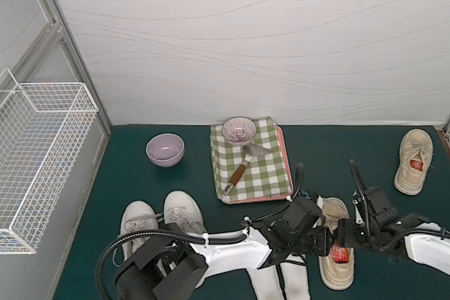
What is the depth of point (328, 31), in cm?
99.3
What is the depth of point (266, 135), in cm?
121.4
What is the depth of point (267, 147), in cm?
118.0
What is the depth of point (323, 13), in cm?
94.9
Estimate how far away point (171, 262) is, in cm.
54.0
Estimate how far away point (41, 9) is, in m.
0.91
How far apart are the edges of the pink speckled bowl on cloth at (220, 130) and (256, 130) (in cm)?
11.9
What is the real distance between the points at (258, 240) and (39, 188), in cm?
39.3
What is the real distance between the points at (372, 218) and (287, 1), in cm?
59.0
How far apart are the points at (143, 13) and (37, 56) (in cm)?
27.8
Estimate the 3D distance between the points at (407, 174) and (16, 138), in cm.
98.3
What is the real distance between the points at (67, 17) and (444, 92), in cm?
113.6
